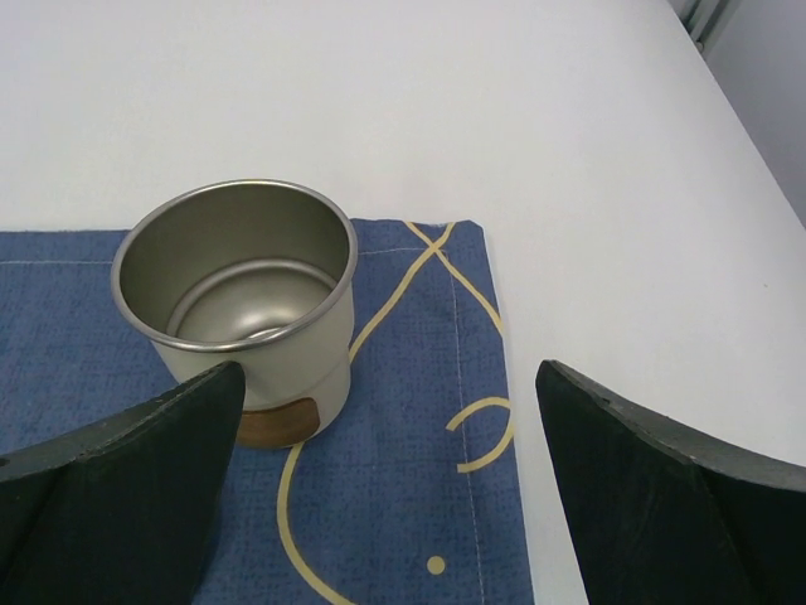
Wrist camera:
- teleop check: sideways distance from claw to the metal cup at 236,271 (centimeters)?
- The lateral shift required before the jaws line up with the metal cup at 236,271 is 6.1 cm to the left.
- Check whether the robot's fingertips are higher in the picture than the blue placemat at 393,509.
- Yep.
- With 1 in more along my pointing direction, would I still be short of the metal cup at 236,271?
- yep
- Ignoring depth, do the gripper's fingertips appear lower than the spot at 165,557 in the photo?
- Nope.
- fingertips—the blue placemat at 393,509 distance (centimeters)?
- From the end effector fingertips to the blue placemat at 393,509 it is 7.9 cm.
